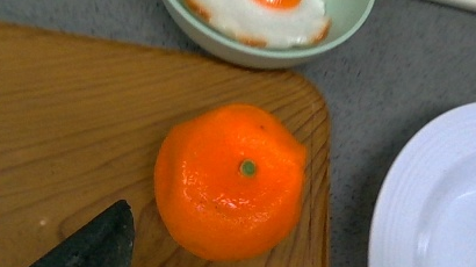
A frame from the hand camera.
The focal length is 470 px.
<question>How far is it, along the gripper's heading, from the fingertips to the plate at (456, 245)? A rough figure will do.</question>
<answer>Approx. 14 centimeters.</answer>
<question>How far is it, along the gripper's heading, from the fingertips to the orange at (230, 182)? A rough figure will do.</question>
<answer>Approx. 8 centimeters.</answer>
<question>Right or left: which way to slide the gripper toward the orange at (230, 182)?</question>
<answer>Left.</answer>
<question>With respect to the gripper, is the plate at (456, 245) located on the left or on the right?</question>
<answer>Right.</answer>
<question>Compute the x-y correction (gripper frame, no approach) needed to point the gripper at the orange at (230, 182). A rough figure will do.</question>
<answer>Left 3 centimeters and down 5 centimeters.</answer>
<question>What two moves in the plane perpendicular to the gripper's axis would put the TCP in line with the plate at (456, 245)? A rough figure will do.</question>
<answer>Right 10 centimeters and down 14 centimeters.</answer>
